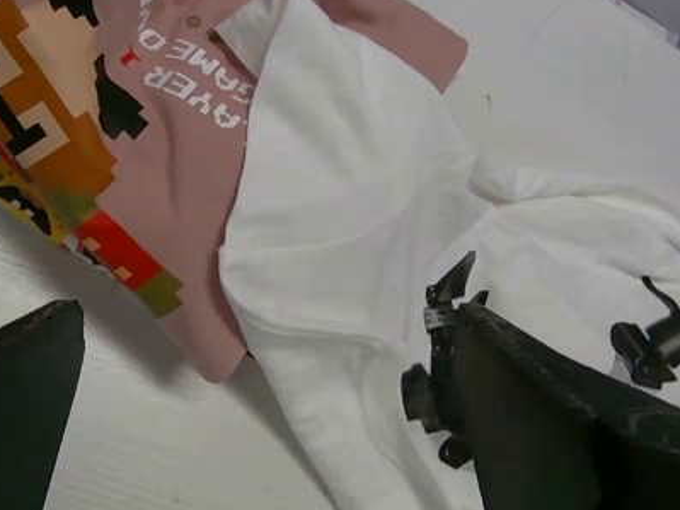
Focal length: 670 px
<question>Checking: how far is the pink t-shirt @ 191,50 from my camera right now in centimetres? Number only.</question>
<answer>33.7</answer>
<question>Report the depth value at the surface at 561,239. [centimetres] Number only.</question>
<answer>56.8</answer>
<question>depth of the printed t-shirt @ 12,50
[centimetres] Number only.</question>
<answer>27.0</answer>
<question>The surface at 253,258 — depth in centimetres? Number only.</question>
<answer>33.1</answer>
<question>What is the depth value of the surface at 554,294 in centimetres? Number only.</question>
<answer>55.3</answer>
<question>What's the distance from my viewpoint to the surface at 513,498 in centimetres? Number only.</question>
<answer>11.2</answer>
<question>What is the depth value of the surface at 542,493 in centimetres? Number only.</question>
<answer>10.0</answer>
